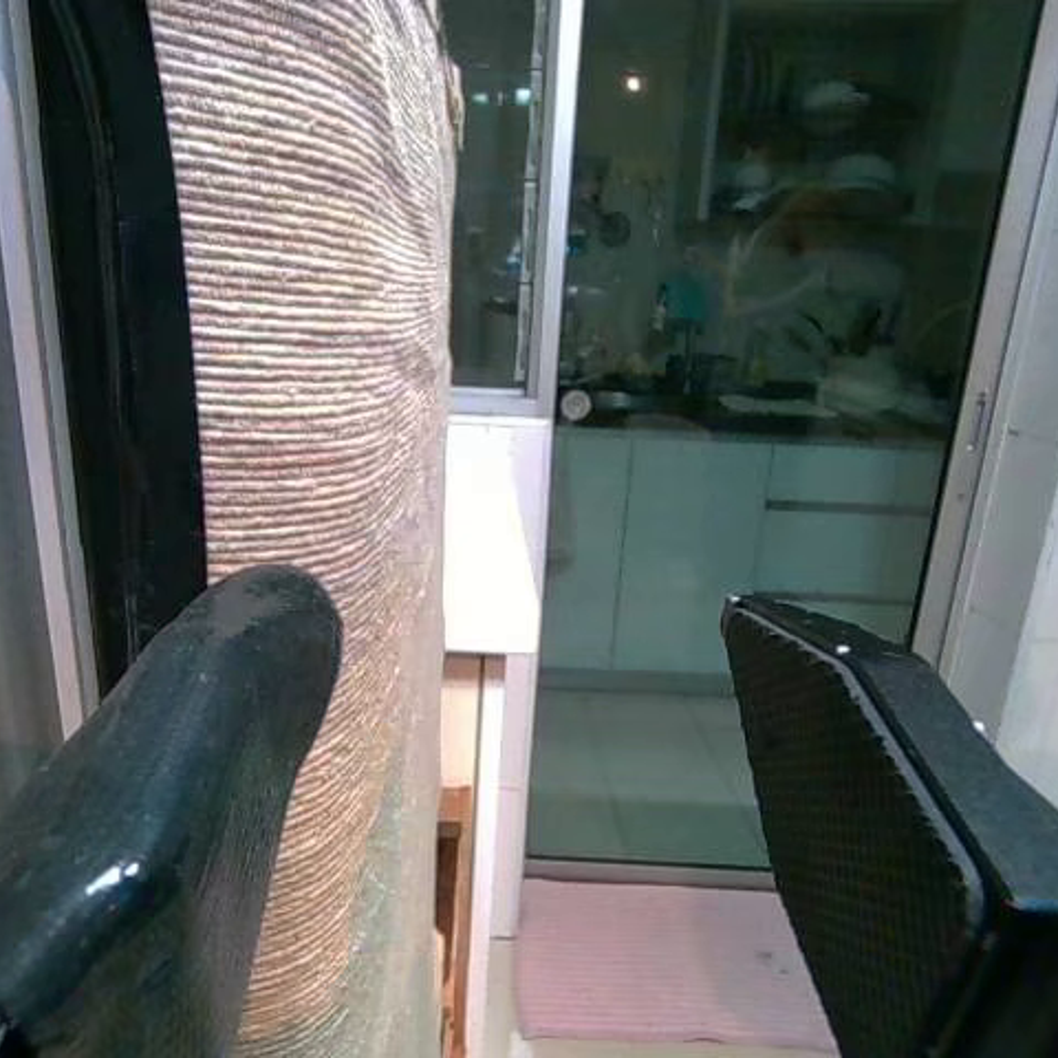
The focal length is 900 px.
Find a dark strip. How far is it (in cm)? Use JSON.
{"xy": [115, 331], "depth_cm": 10.1}
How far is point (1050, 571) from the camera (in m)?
1.128
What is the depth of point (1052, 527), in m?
1.107
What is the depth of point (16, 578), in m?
0.114
